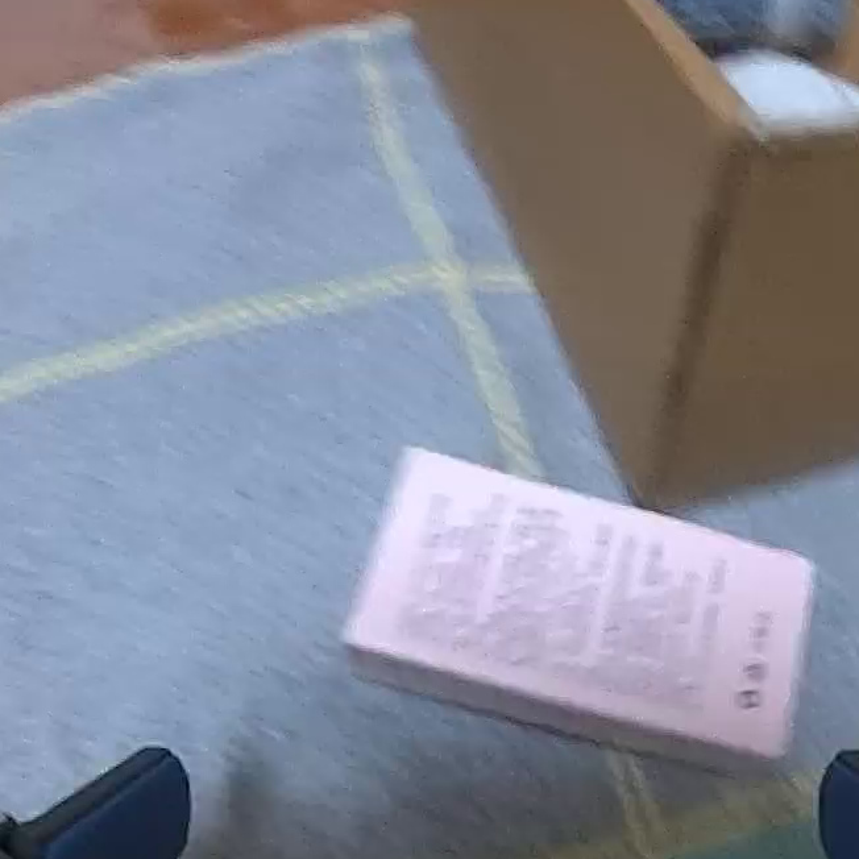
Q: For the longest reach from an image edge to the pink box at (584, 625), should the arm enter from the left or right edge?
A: Left
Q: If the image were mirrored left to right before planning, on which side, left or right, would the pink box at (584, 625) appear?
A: Left
